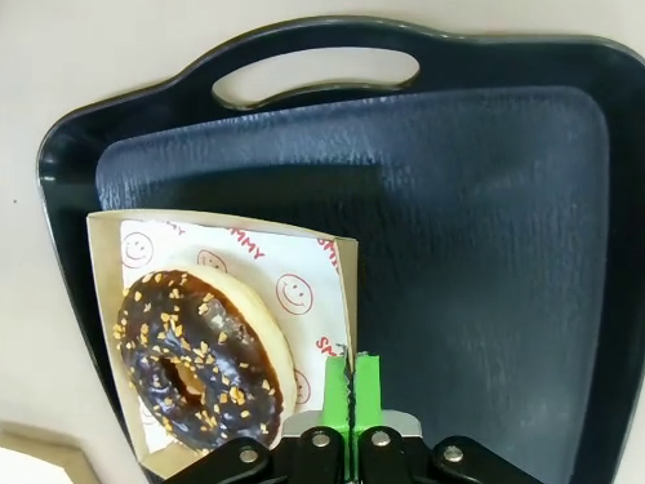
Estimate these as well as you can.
> What's farther from the viewpoint: the spot at pixel [19, 138] or the spot at pixel [634, 316]?
The spot at pixel [19, 138] is deeper.
> How much distance separates the camera from the spot at pixel [208, 271]?
Roughly 0.173 metres.
> How far is the spot at pixel [280, 141] from me, looking through this camera?
That's 0.202 metres.
> Measure the straight-line distance from the spot at pixel [208, 271] to the spot at pixel [608, 430].
Approximately 0.220 metres.
> Tell me the distance between the spot at pixel [266, 328] and the spot at pixel [288, 4].
Roughly 0.136 metres in a straight line.
> Between the spot at pixel [266, 328] and the spot at pixel [608, 430], what's closest to the camera?
The spot at pixel [266, 328], by the look of it.
